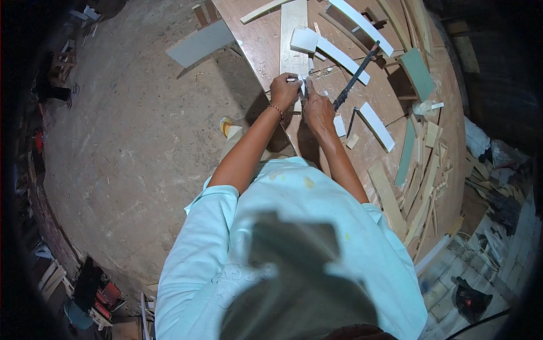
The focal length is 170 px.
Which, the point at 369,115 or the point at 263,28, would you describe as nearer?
the point at 263,28

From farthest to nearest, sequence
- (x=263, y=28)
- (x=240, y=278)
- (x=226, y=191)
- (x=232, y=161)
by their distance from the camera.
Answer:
1. (x=263, y=28)
2. (x=232, y=161)
3. (x=226, y=191)
4. (x=240, y=278)

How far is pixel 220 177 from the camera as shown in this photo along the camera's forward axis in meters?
0.279

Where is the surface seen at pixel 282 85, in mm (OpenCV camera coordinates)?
(2, -195, 341)

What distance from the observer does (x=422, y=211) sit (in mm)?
695

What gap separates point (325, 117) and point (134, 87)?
1.553 metres

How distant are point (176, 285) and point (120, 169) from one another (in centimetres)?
163.7

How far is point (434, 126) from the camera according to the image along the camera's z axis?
55.7 centimetres

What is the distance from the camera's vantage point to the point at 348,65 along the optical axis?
42.4cm

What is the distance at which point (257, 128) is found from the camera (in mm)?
312

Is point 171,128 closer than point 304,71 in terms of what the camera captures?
No

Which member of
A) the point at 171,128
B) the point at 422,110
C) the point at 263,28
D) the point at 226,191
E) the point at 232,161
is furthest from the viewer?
the point at 171,128

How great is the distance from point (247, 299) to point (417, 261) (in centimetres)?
142.5

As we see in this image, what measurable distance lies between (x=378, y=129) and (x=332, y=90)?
0.205 metres

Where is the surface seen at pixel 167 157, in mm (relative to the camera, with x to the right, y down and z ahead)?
(-874, -139, 1129)

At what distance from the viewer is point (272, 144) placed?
118.2 cm

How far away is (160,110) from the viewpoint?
102.3 cm

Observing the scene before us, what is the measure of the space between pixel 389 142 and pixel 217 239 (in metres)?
0.605

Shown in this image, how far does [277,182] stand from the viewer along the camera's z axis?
28.2 cm

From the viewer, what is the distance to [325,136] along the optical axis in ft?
1.059

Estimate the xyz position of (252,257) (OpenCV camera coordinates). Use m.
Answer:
(-0.030, 0.087, 0.171)

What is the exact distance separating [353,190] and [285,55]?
38.6cm
